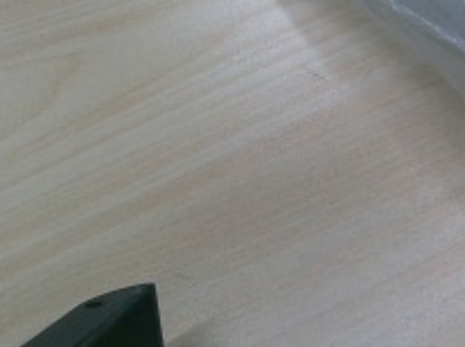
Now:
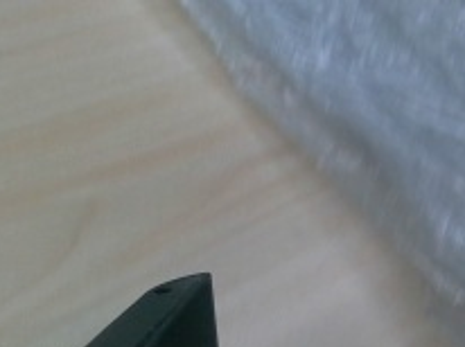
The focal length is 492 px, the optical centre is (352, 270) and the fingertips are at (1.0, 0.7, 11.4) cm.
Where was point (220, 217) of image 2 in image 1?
[220, 65]
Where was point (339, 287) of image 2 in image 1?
[364, 128]
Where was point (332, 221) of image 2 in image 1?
[354, 63]
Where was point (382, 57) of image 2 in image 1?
out of view
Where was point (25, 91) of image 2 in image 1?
out of view
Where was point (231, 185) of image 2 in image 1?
[234, 34]
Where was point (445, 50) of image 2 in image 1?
out of view
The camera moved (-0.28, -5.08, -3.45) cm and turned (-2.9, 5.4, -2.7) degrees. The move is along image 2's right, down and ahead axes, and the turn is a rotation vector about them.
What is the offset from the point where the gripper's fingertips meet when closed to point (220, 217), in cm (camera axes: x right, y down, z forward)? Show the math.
In image 1: (220, 65)
Lens distortion: small
Corrected for the turn = (220, 65) rotated by (2.9, -5.4, 2.7) degrees = (176, 21)
Parallax in y = 21 - 217 = -196 px
Pixels from centre = 21 - 270 = -249 px
Depth = (focal length · move down - pixels from centre · move ahead) / parallax = (492 · (-5.08) - (-249) · (-3.45)) / (-196) = (-2499.36 - 859.05) / (-196) = -3358.41 / (-196) = 17.1 cm
Right of the camera = (x - centre x) · depth / focal length = (220 - 352) · 17.1 / 492 = -4.6 cm
Down from the camera = (y - centre y) · depth / focal length = (217 - 270) · 17.1 / 492 = -1.8 cm
From the fingertips = (right, down, depth) - fingertips = (-4.6, -1.8, 17.1) - (1.0, 0.7, 11.4) = (-5.6, -2.5, 5.7) cm
Between the fingers? no
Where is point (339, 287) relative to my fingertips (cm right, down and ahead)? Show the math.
In image 1: (364, 128)
Lens distortion: small
Corrected for the turn = (364, 128) rotated by (2.9, -5.4, 2.7) degrees = (325, 100)
Parallax in y = 100 - 287 = -187 px
Pixels from centre = 100 - 270 = -170 px
Depth = (focal length · move down - pixels from centre · move ahead) / parallax = (492 · (-5.08) - (-170) · (-3.45)) / (-187) = (-2499.36 - 586.5) / (-187) = -3085.86 / (-187) = 16.5 cm
Right of the camera = (x - centre x) · depth / focal length = (339 - 352) · 16.5 / 492 = -0.4 cm
Down from the camera = (y - centre y) · depth / focal length = (287 - 270) · 16.5 / 492 = 0.6 cm
From the fingertips = (right, down, depth) - fingertips = (-0.4, 0.6, 16.5) - (1.0, 0.7, 11.4) = (-1.4, -0.1, 5.1) cm
Between the fingers? no
